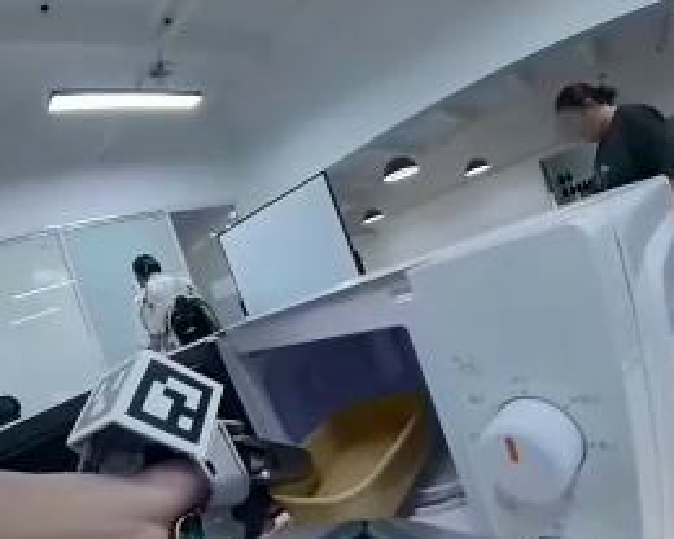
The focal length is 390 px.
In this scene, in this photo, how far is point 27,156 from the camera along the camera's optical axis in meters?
3.058

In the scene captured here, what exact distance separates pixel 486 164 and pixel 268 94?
2341 millimetres

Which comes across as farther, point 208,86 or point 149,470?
point 208,86

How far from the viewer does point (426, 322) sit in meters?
0.164

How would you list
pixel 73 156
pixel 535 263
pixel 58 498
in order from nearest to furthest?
pixel 535 263 < pixel 58 498 < pixel 73 156

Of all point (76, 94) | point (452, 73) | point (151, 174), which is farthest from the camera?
point (151, 174)

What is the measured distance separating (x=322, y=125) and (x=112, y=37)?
200.5cm

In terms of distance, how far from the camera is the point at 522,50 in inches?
98.79

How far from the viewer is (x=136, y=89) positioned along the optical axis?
2.756 metres

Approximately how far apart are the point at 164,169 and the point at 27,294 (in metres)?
1.832

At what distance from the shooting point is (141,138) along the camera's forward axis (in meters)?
3.875

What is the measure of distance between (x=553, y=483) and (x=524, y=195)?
4048 mm

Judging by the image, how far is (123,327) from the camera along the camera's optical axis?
3356 mm

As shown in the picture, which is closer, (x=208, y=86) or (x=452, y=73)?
(x=452, y=73)

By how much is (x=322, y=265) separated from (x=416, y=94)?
1.663 metres

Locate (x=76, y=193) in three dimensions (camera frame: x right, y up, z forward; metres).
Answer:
(-2.408, 0.752, 3.340)

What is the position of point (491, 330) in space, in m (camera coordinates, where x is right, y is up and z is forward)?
(0.058, -0.022, 0.140)

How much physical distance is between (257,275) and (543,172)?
281.2 centimetres

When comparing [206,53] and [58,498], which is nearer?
[58,498]

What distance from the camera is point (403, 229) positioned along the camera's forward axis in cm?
452.6

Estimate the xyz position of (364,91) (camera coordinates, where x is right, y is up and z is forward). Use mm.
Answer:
(220, 1570, 3350)

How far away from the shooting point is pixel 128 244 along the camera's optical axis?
141.39 inches

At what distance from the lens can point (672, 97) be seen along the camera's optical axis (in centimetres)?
265.0
